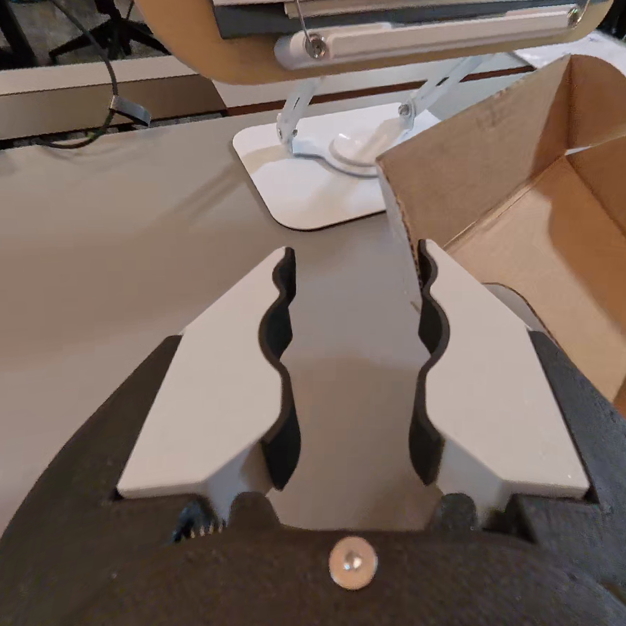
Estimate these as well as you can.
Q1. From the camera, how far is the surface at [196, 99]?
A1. approx. 454 millimetres

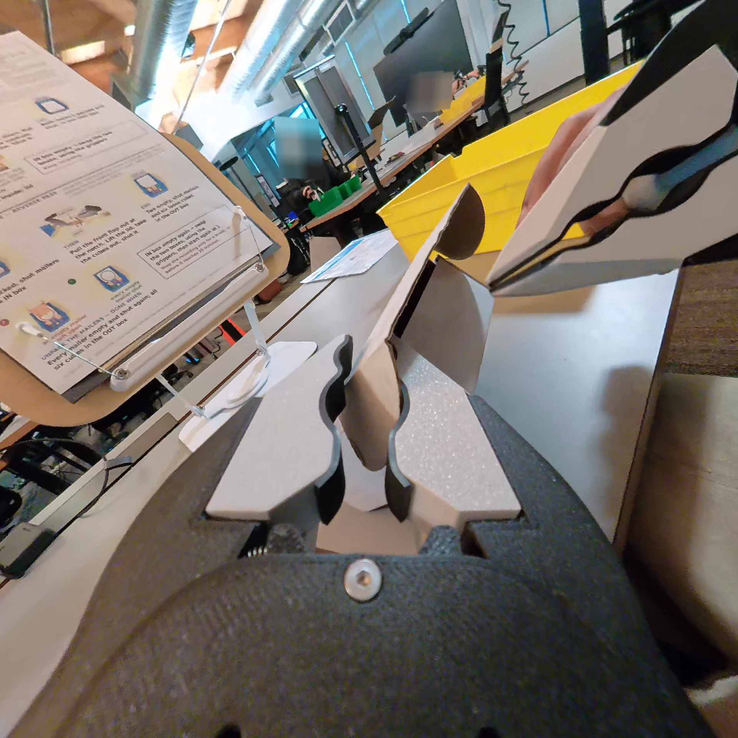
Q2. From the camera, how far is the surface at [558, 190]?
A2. approx. 117 millimetres

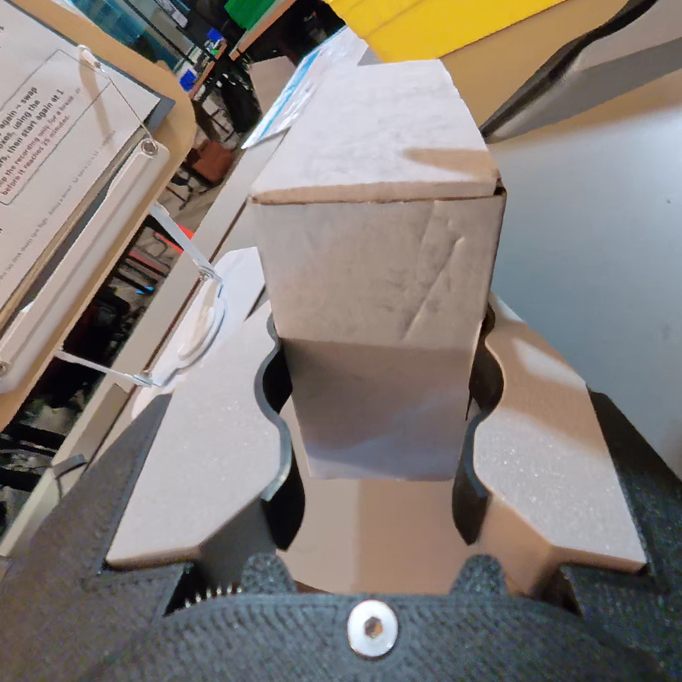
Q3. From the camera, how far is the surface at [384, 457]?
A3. approx. 136 millimetres

